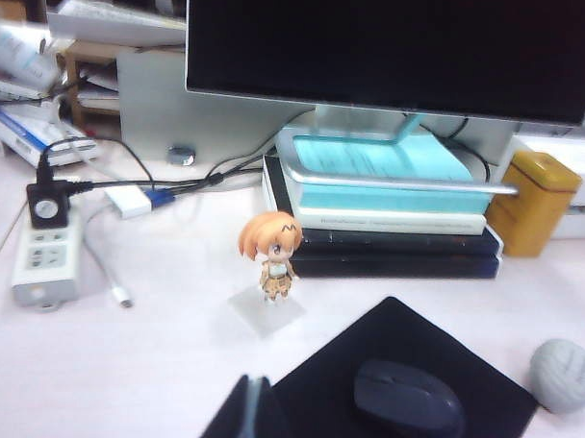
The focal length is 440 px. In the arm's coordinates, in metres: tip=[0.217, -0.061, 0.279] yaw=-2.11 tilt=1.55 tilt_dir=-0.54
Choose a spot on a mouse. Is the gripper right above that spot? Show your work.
Mouse: pixel (400, 397)
Where the gripper would land: below the image
Error right in the image ≈ 0.125 m
Error up in the image ≈ 0.180 m
Image right, in the arm's axes = (cos(yaw), sin(yaw)) = (cos(-2.11), sin(-2.11)) = (-0.513, -0.858)
Image up, in the arm's axes = (-sin(yaw), cos(yaw)) = (0.858, -0.513)
Move = error right · image right + error up · image up = 0.125 · (-0.513, -0.858) + 0.180 · (0.858, -0.513) = (0.090, -0.200) m
Goal = tip + move = (0.217, -0.061) + (0.090, -0.200) = (0.307, -0.261) m
Distance to move = √(0.090² + (-0.200)²) = 0.219 m
Lined up (within 0.02 m)? 0.219 ≥ 0.02, so no
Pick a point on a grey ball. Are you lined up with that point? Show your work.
Grey ball: pixel (563, 370)
Where the gripper would land: below the image
Error right in the image ≈ 0.288 m
Error up in the image ≈ 0.219 m
Image right, in the arm's axes = (cos(yaw), sin(yaw)) = (cos(-2.11), sin(-2.11)) = (-0.513, -0.858)
Image up, in the arm's axes = (-sin(yaw), cos(yaw)) = (0.858, -0.513)
Move = error right · image right + error up · image up = 0.288 · (-0.513, -0.858) + 0.219 · (0.858, -0.513) = (0.040, -0.359) m
Goal = tip + move = (0.217, -0.061) + (0.040, -0.359) = (0.257, -0.420) m
Distance to move = √(0.040² + (-0.359)²) = 0.361 m
Lined up (within 0.02 m)? 0.361 ≥ 0.02, so no
